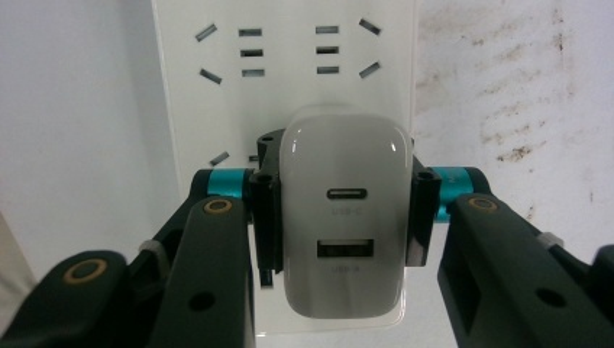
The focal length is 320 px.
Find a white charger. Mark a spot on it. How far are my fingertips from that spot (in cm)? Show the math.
Where the fingertips would meet: at (331, 192), depth ~ 11.2 cm
White charger: at (346, 147), depth ~ 8.0 cm
Forward = object depth - fingertip depth = 8.0 - 11.2 = -3.2 cm
Right of the fingertips ~ 0.1 cm
Down from the fingertips ~ -1.3 cm
Straight-line distance = sqrt(forward**2 + right**2 + down**2) = sqrt((-3.2)**2 + 0.1**2 + (-1.3)**2) = 3.5 cm
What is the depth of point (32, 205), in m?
0.14
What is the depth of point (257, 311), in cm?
11.7
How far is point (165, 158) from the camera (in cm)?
14.1
